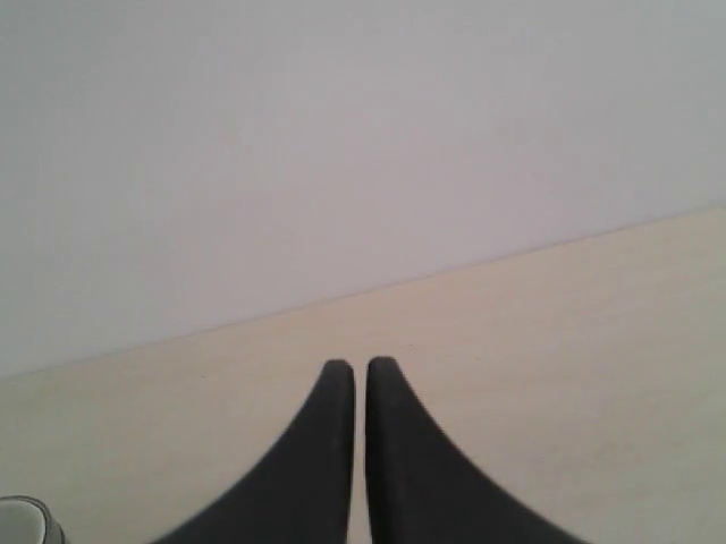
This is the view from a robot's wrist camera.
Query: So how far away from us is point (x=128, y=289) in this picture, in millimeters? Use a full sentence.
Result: The range from the camera to point (x=128, y=289) is 719 mm.
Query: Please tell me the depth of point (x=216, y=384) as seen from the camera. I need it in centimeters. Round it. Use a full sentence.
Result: Point (x=216, y=384) has a depth from the camera of 61 cm.
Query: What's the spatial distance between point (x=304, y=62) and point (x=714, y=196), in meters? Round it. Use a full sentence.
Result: Point (x=304, y=62) and point (x=714, y=196) are 0.49 m apart.
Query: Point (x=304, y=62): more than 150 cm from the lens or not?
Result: no
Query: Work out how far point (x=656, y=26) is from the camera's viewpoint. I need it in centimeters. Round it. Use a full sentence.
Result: Along the camera's viewing axis, point (x=656, y=26) is 58 cm out.
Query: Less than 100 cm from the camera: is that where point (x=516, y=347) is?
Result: yes
